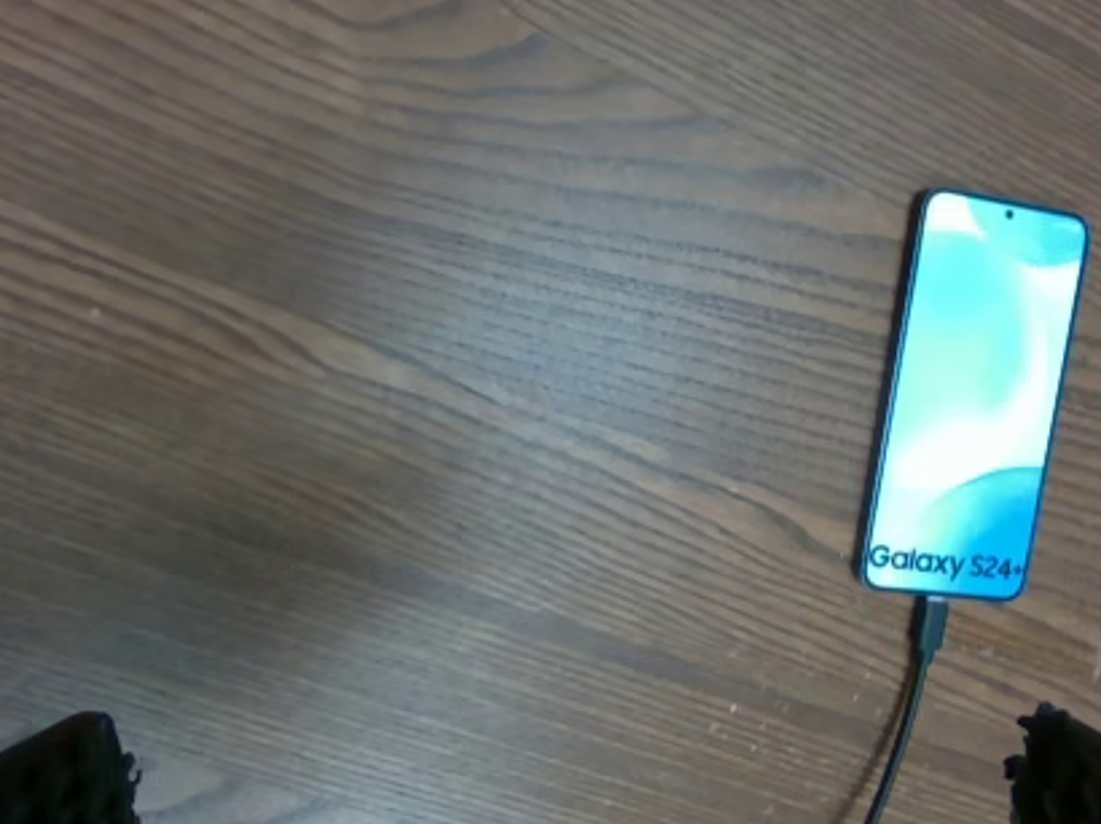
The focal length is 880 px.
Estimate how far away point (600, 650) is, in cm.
33.2
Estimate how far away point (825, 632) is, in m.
0.35
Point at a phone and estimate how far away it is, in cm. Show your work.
Position in the image: (997, 250)
Edge pixels: (942, 594), (1007, 202)
Size in pixels = √((1007 - 942)² + (594 - 202)²) = 397 px
Physical size ≈ 15.5 cm
Distance = focal length × physical size / size in pixels = 880 × 15.5 / 397 = 34.4 cm
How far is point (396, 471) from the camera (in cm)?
30.9
